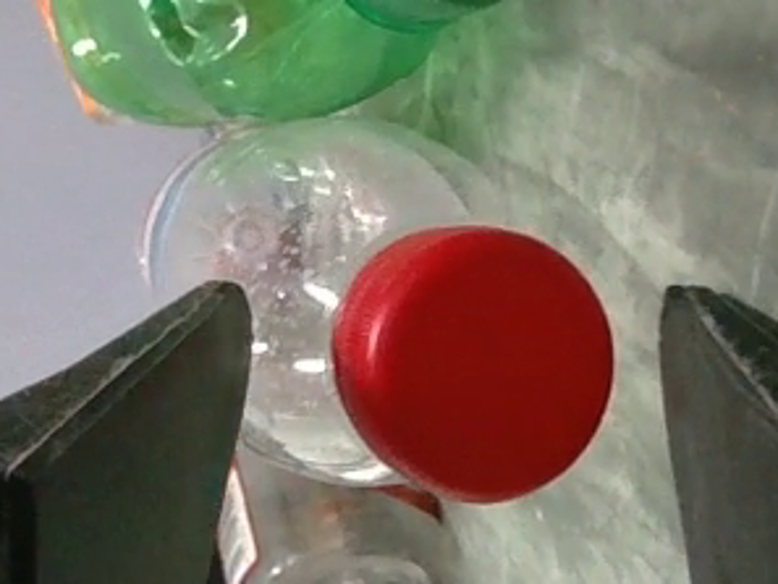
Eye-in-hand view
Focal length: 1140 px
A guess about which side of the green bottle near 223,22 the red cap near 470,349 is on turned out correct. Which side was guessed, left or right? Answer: Right
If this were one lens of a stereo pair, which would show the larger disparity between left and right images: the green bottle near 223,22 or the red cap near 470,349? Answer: The red cap
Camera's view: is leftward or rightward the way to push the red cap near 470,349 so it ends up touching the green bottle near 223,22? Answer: Leftward
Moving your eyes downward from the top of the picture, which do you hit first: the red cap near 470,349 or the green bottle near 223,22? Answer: The green bottle
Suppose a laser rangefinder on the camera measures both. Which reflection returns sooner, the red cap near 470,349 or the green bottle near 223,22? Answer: The red cap
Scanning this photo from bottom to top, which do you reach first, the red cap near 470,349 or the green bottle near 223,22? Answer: The red cap
